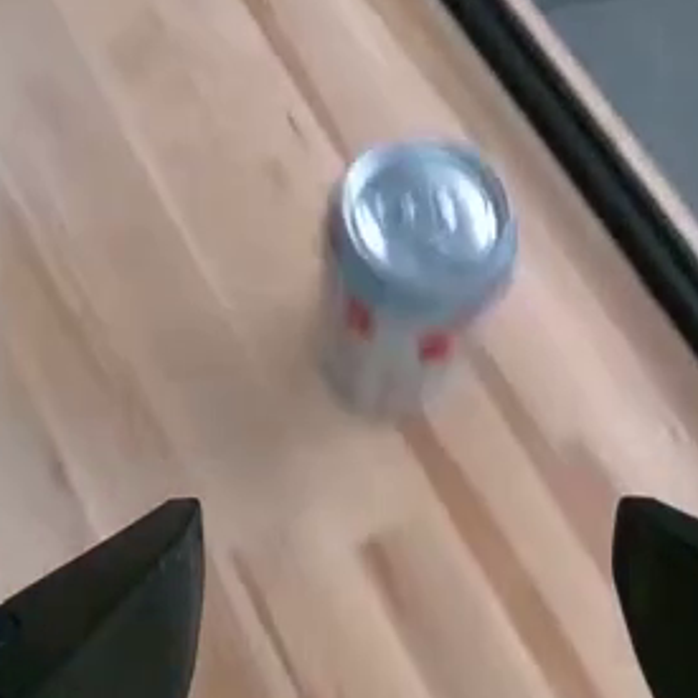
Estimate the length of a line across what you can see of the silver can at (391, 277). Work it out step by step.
Physical span ~ 5.9 cm
Opposite edges: (325, 273), (507, 286)
Apparent span = sqrt((507 - 325)**2 + (286 - 273)**2) = 182 px
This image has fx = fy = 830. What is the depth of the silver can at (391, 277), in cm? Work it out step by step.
Depth = focal length * physical span / apparent span = 830 * 5.9 / 182 = 26.9 cm
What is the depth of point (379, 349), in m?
0.29
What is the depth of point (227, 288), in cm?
38.1
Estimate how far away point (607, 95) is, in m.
1.48
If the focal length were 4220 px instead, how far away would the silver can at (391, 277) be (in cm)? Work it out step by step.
Depth = focal length * physical span / apparent span = 4220 * 5.9 / 182 = 136.8 cm
